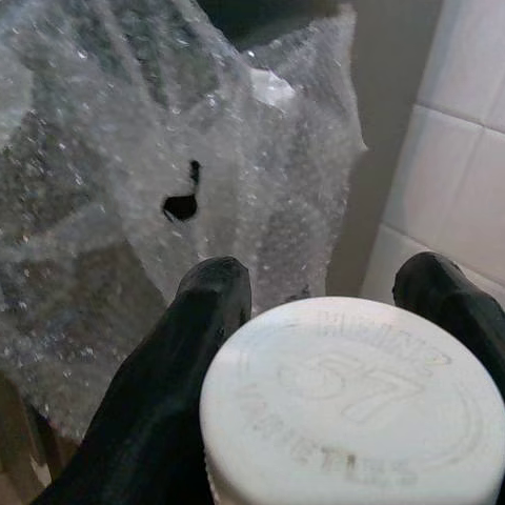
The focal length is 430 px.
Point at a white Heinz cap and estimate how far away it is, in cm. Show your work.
Pixel: (340, 400)
Endpoints: (201, 401), (502, 401)
Size in the image = 502 − 201 = 301 px
True size ≈ 4.1 cm
Distance = focal length × true size / size in the image = 430 × 4.1 / 301 = 5.9 cm
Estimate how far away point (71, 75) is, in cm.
22.7
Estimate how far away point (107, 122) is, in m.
0.24
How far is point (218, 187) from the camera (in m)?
0.29
